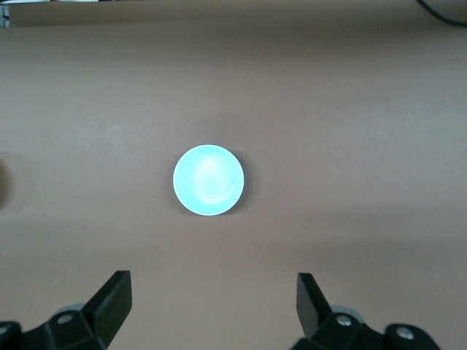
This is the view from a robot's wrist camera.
- Teleop here, how wide is the blue bowl so I can set the jaws? Use centimetres.
- 12.7 cm
- Looking at this photo, what's the depth of the blue bowl? Use centimetres.
- 52.0 cm
